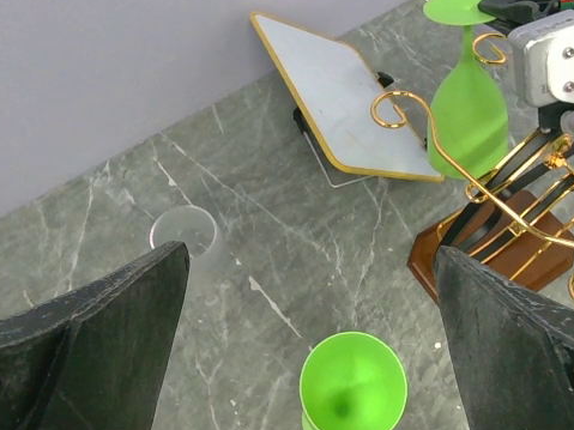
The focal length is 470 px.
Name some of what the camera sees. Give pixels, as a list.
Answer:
- wine glass (469, 116)

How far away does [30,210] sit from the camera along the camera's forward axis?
25.13 inches

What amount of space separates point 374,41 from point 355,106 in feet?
0.846

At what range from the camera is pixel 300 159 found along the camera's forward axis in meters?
0.676

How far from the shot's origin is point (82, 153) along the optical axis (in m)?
0.645

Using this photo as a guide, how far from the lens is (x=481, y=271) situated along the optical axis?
0.116 metres

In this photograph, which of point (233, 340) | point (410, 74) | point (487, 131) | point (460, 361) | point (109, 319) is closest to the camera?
point (109, 319)

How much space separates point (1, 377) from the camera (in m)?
0.067

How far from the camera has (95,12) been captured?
51.8 centimetres

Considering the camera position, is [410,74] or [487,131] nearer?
[487,131]

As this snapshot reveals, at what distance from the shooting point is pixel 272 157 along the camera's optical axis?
67.9 centimetres

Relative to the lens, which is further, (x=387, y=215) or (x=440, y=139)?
(x=387, y=215)

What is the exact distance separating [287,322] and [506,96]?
514 mm

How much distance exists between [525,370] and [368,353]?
1.084 feet

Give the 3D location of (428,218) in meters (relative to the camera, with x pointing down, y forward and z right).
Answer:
(0.005, 0.624, 0.191)

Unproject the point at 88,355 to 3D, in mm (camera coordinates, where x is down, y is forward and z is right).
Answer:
(26, 91, -37)

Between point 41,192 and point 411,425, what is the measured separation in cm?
55.0

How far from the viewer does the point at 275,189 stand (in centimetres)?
65.1
